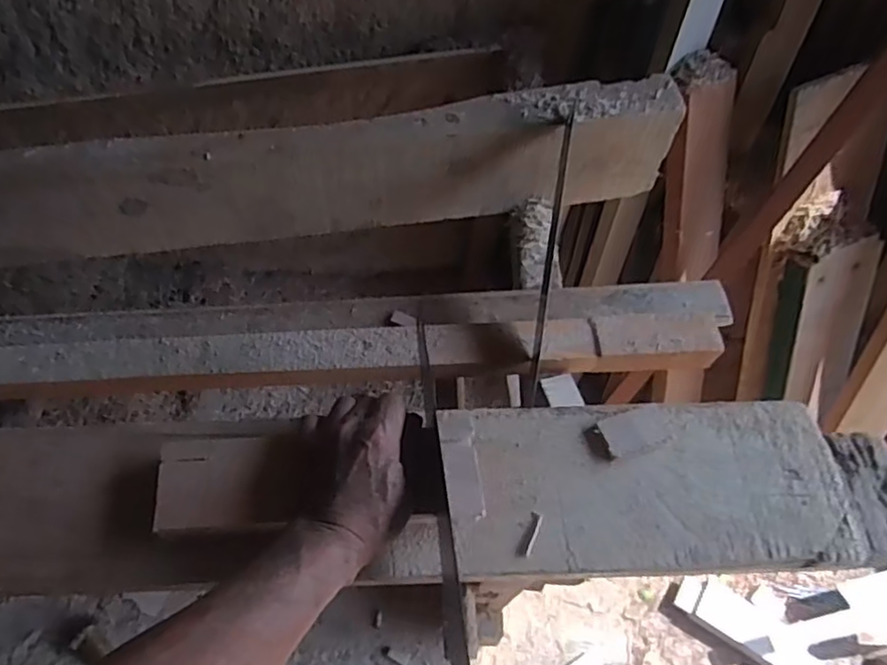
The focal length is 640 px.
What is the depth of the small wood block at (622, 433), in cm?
53.2
